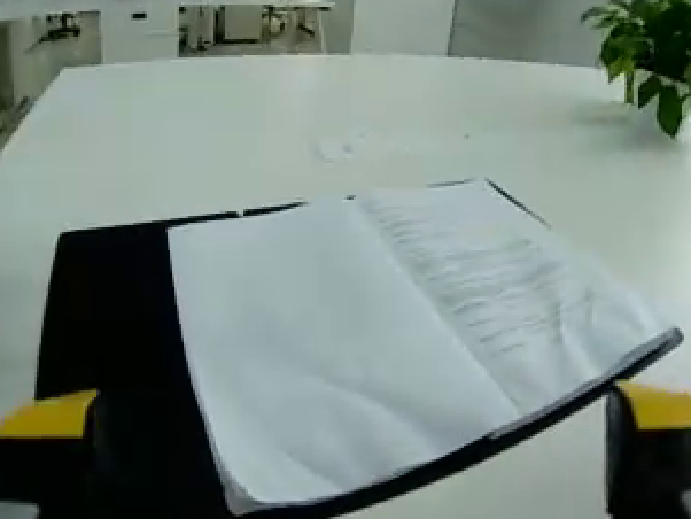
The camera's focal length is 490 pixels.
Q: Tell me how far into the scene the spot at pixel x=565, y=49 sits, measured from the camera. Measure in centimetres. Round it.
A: Around 266 centimetres.
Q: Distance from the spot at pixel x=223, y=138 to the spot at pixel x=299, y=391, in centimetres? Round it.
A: 43 centimetres
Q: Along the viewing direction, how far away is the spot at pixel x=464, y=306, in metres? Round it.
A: 0.37 metres, roughly.
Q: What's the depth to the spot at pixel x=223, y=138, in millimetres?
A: Estimated at 632 millimetres.
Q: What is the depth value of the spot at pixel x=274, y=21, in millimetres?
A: Looks like 4520 millimetres.
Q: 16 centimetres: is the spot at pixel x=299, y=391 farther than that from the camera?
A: Yes
